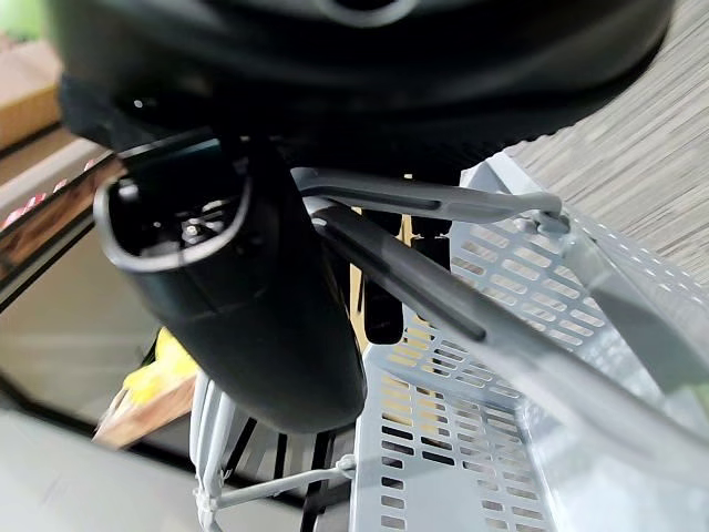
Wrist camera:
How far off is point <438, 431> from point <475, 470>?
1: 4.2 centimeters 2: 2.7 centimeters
1: 4.2 centimeters

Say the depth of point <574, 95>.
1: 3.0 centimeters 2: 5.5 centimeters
2: 5.5 centimeters

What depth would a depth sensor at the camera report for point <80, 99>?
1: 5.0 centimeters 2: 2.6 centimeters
1: 5.0 centimeters

